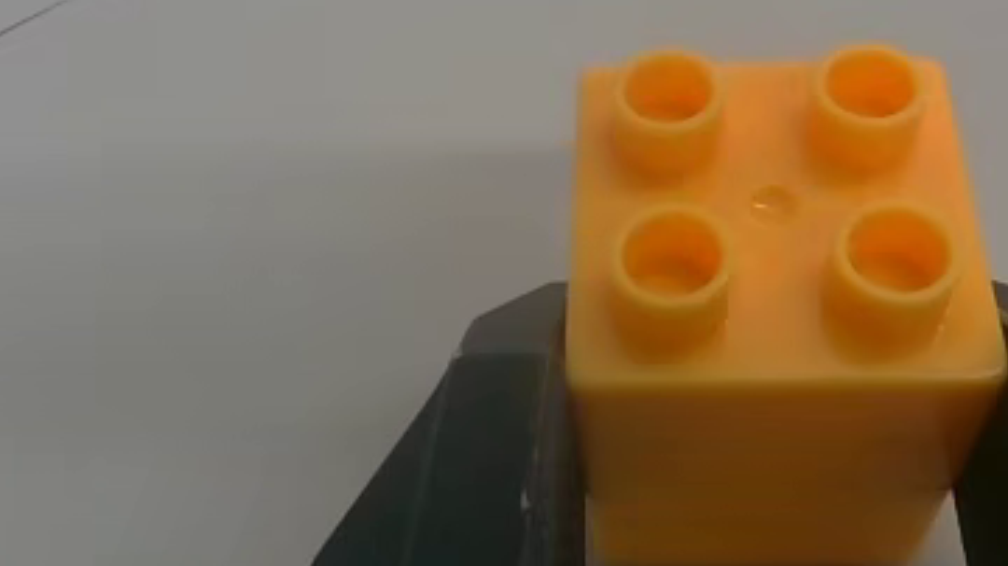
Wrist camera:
[INFO] breadth of the orange-yellow cube: 30 millimetres.
[INFO] the orange-yellow cube depth from viewpoint: 77 millimetres.
